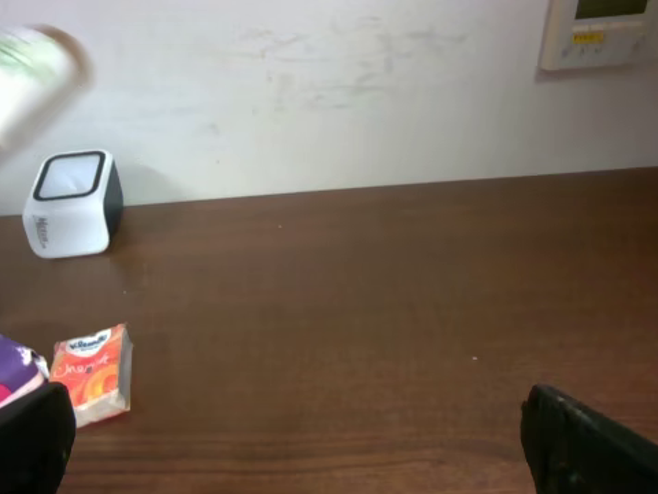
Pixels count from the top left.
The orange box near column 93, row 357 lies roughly 0.28 m from the fingertips.
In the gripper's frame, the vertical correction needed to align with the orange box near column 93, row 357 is 0.14 m down.
